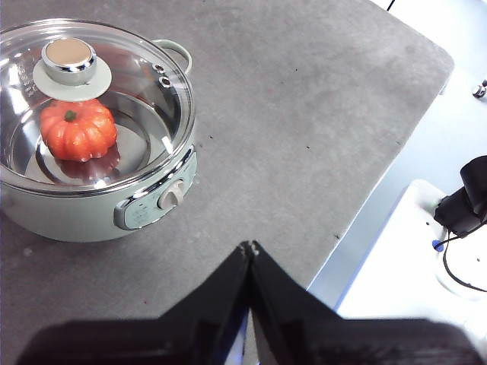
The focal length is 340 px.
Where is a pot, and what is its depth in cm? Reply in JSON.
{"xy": [46, 220], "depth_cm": 36.9}
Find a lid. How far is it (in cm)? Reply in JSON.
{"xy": [153, 99], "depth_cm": 46.5}
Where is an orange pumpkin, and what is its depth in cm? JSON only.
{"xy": [78, 129], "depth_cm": 38.2}
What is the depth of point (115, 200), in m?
0.345
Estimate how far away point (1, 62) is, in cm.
37.6
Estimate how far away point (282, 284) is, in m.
0.095
